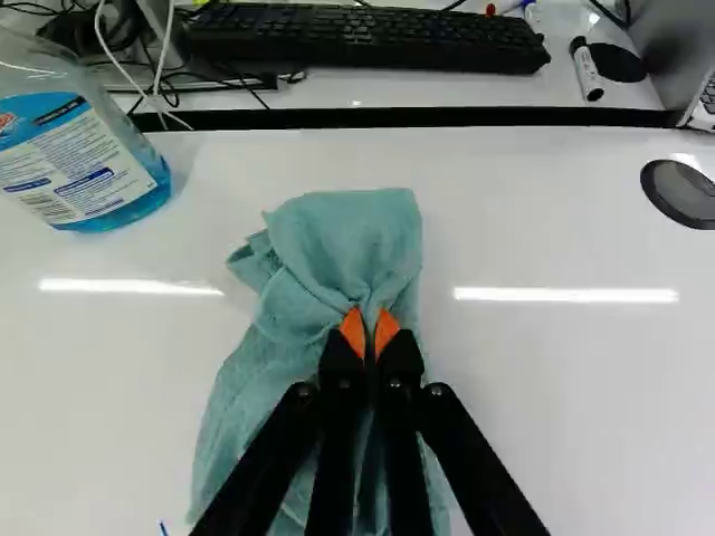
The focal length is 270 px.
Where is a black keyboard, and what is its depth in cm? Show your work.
Pixel: (298, 34)
Opposite edges: (188, 31), (542, 44)
Apparent span = sqrt((542 - 188)^2 + (44 - 31)^2) = 354 px
Physical span: about 43.2 cm
Depth = focal length * physical span / apparent span = 270 * 43.2 / 354 = 32.9 cm
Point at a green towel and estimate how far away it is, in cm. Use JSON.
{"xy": [333, 251], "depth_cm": 17.0}
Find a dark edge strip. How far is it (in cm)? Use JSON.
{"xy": [505, 116], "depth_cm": 31.0}
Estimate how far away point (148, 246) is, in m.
0.241
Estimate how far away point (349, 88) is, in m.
0.323
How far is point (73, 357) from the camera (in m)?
0.197
